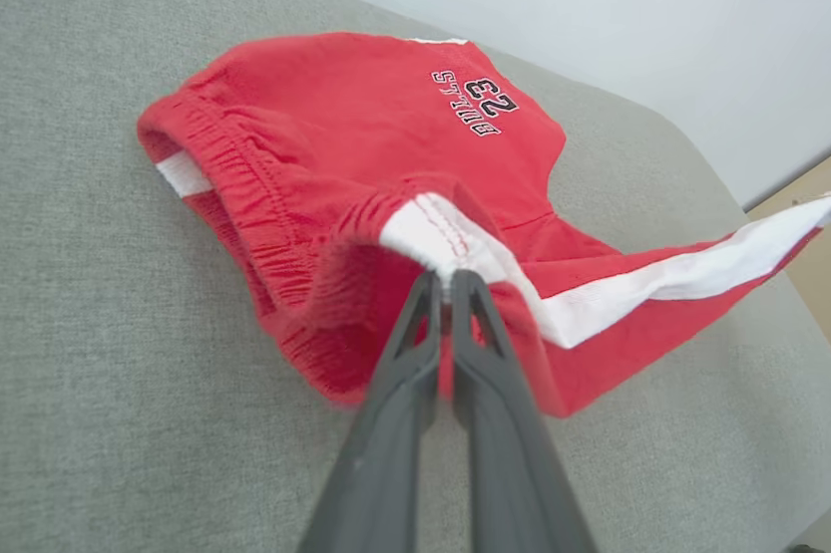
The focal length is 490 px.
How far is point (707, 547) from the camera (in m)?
0.261
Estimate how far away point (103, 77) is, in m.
0.207
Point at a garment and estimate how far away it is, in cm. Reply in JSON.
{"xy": [354, 147], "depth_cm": 24.3}
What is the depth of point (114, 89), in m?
0.206
